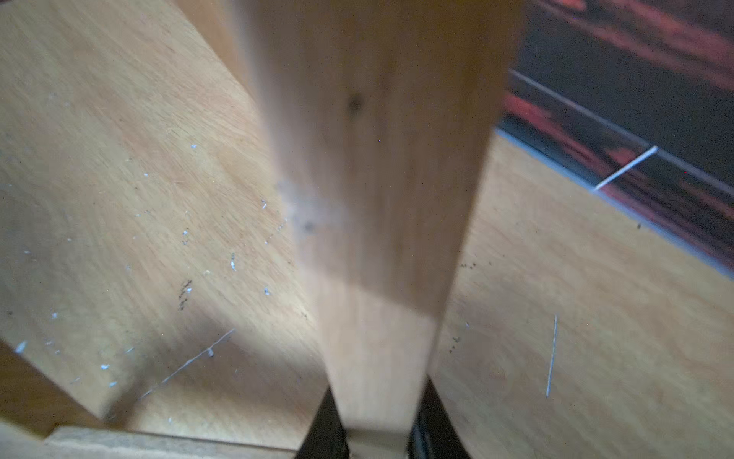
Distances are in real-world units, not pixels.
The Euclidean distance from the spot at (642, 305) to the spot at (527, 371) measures 11.3 centimeters.
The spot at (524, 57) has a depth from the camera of 22.1 centimeters.
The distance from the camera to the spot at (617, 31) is 17.4 centimeters.
